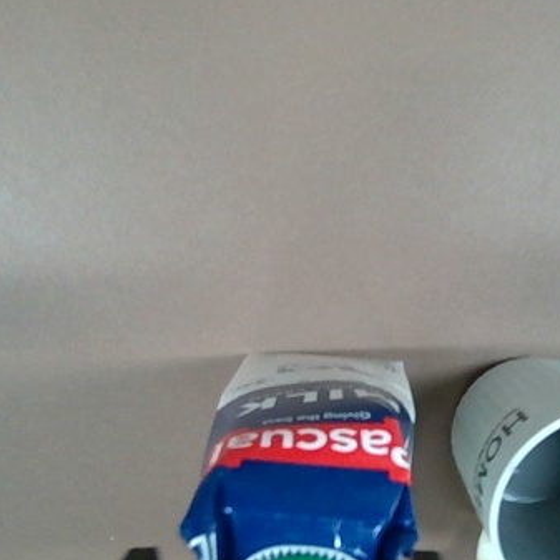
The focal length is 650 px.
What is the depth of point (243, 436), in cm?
15.3
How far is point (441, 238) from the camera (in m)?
0.29
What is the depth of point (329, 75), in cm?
28.2
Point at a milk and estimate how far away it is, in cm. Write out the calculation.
Location: (309, 529)
Edge pixels: (193, 554), (413, 552)
Apparent span = √((413 − 193)² + (554 − 552)²) = 220 px
Real span ≈ 4.5 cm
Distance = focal length × real span / apparent span = 650 × 4.5 / 220 = 13.3 cm
